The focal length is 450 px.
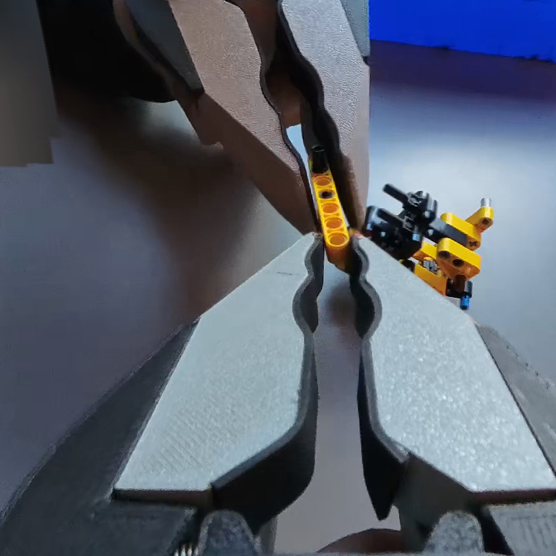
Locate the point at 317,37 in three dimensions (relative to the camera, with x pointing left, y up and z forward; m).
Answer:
(-0.017, 0.092, 0.172)

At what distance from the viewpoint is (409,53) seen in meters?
0.382

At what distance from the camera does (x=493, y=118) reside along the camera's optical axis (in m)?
0.338

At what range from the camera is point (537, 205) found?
286mm

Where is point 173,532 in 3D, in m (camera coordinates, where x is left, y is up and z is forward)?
(0.013, -0.033, 0.061)

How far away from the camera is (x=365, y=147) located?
16.8 cm

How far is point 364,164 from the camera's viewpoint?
16.6 centimetres

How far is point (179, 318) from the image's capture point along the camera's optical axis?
22.5 centimetres

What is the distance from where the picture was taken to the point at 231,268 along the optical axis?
0.799 feet

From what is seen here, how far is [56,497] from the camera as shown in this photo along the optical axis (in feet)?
0.222

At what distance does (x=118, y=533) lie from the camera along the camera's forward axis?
0.062 metres

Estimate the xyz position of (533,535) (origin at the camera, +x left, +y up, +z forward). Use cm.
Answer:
(-3.4, -3.4, 5.5)
